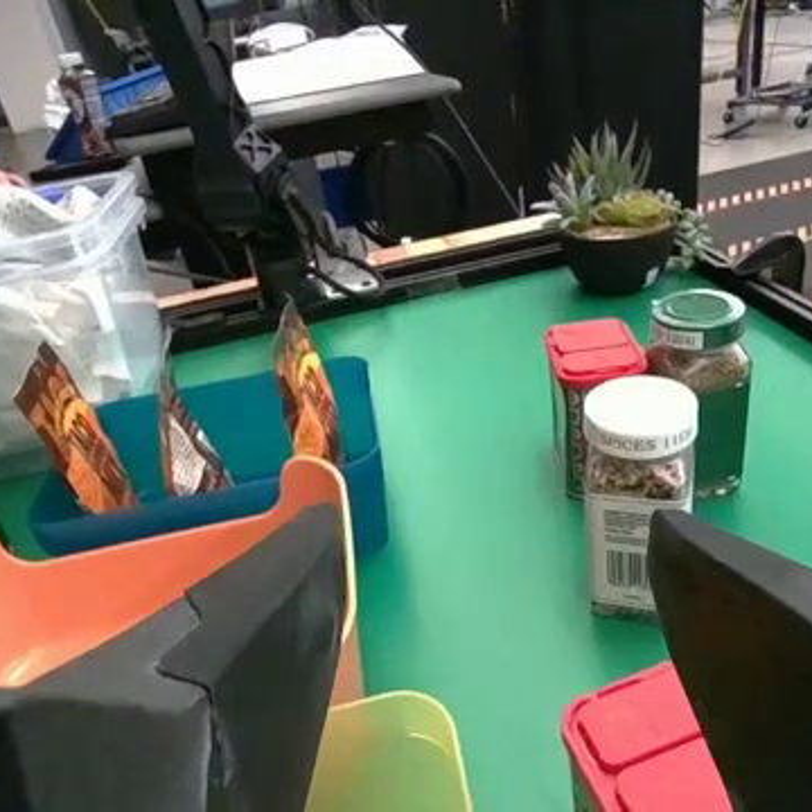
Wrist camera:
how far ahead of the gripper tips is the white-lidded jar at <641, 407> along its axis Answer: The white-lidded jar at <641, 407> is 0.18 meters ahead.
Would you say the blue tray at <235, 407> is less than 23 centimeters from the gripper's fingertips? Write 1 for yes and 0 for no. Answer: 0
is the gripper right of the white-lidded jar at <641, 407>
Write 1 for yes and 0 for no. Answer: 0
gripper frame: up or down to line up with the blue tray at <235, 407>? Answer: For pointing at the blue tray at <235, 407>, the required vertical shift in the end effector's frame is down.
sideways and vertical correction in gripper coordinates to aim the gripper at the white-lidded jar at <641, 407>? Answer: Shift 0.07 meters to the right and 0.05 meters down.
